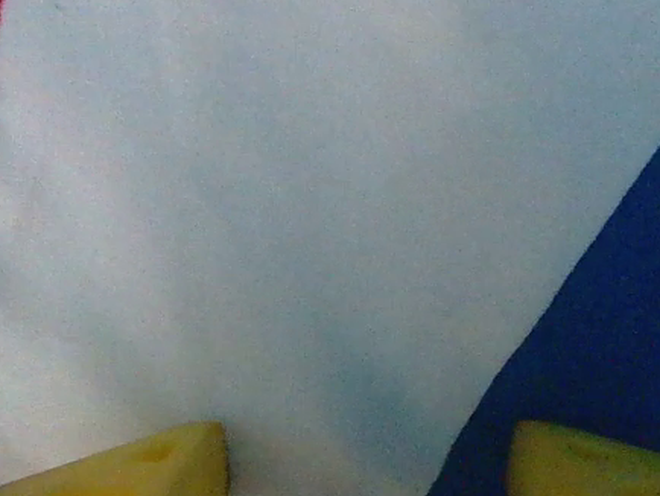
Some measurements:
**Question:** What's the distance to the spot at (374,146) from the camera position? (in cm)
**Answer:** 8.4 centimetres.

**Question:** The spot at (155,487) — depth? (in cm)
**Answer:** 7.2 centimetres.

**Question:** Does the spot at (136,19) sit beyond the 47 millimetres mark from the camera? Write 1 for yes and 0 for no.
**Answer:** 1

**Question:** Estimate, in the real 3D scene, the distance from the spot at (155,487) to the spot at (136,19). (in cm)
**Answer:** 6.2 centimetres.

